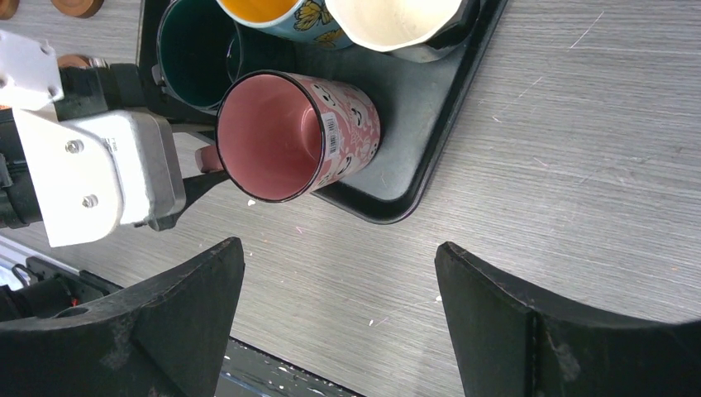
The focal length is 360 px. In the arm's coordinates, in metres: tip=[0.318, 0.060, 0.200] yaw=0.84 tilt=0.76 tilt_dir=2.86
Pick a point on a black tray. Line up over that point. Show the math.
Black tray: at (417, 91)
Spot straight below the gripper: (418, 187)
Error right in the image ≈ -0.008 m
Error up in the image ≈ 0.079 m
Image right, in the arm's axes = (cos(yaw), sin(yaw)) = (cos(0.84), sin(0.84)) = (0.667, 0.745)
Image up, in the arm's axes = (-sin(yaw), cos(yaw)) = (-0.745, 0.667)
Move = error right · image right + error up · image up = -0.008 · (0.667, 0.745) + 0.079 · (-0.745, 0.667) = (-0.064, 0.047) m
Target = tip + move = (0.318, 0.060) + (-0.064, 0.047) = (0.254, 0.107) m
Distance to move = √((-0.064)² + 0.047²) = 0.079 m
Lined up before moving (within 0.02 m)? 0.079 ≥ 0.02, so no
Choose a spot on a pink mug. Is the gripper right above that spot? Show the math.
Pink mug: at (298, 123)
Spot straight below the gripper: (418, 187)
Error right in the image ≈ -0.099 m
Error up in the image ≈ 0.052 m
Image right, in the arm's axes = (cos(yaw), sin(yaw)) = (cos(0.84), sin(0.84)) = (0.667, 0.745)
Image up, in the arm's axes = (-sin(yaw), cos(yaw)) = (-0.745, 0.667)
Move = error right · image right + error up · image up = -0.099 · (0.667, 0.745) + 0.052 · (-0.745, 0.667) = (-0.105, -0.039) m
Target = tip + move = (0.318, 0.060) + (-0.105, -0.039) = (0.213, 0.021) m
Distance to move = √((-0.105)² + (-0.039)²) = 0.112 m
Lined up (within 0.02 m)? 0.112 ≥ 0.02, so no
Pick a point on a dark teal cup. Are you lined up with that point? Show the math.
Dark teal cup: at (212, 50)
Spot straight below the gripper: (418, 187)
Error right in the image ≈ -0.199 m
Error up in the image ≈ 0.121 m
Image right, in the arm's axes = (cos(yaw), sin(yaw)) = (cos(0.84), sin(0.84)) = (0.667, 0.745)
Image up, in the arm's axes = (-sin(yaw), cos(yaw)) = (-0.745, 0.667)
Move = error right · image right + error up · image up = -0.199 · (0.667, 0.745) + 0.121 · (-0.745, 0.667) = (-0.223, -0.068) m
Target = tip + move = (0.318, 0.060) + (-0.223, -0.068) = (0.095, -0.008) m
Distance to move = √((-0.223)² + (-0.068)²) = 0.233 m
Lined up (within 0.02 m)? 0.233 ≥ 0.02, so no
